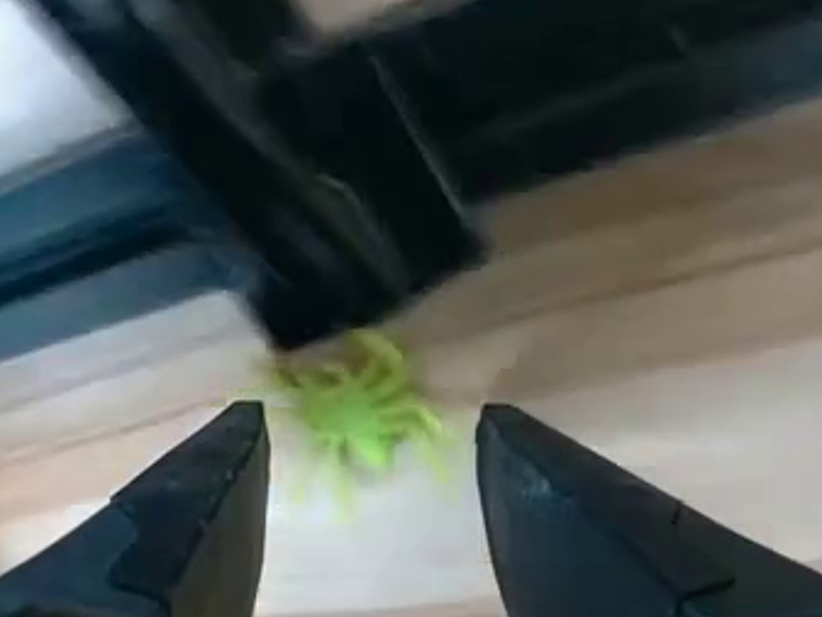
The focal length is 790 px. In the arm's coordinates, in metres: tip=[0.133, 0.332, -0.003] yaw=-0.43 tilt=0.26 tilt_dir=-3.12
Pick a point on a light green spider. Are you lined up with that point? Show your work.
Light green spider: pixel (362, 408)
Spot straight below the gripper: (388, 423)
Offset right in the picture: about -0.003 m
Offset up in the picture: about 0.003 m
Picture right, in the arm's axes = (cos(yaw), sin(yaw)) = (cos(-0.43), sin(-0.43)) = (0.909, -0.417)
Picture up, in the arm's axes = (-sin(yaw), cos(yaw)) = (0.417, 0.909)
Move = offset right * picture right + offset up * picture up = -0.003 * (0.909, -0.417) + 0.003 * (0.417, 0.909) = (-0.001, 0.004) m
Goal = tip + move = (0.133, 0.332) + (-0.001, 0.004) = (0.132, 0.336) m
Length of the move = sqrt((-0.001)^2 + 0.004^2) = 0.004 m
Lined up (within 0.02 m)? 0.004 < 0.02, so yes
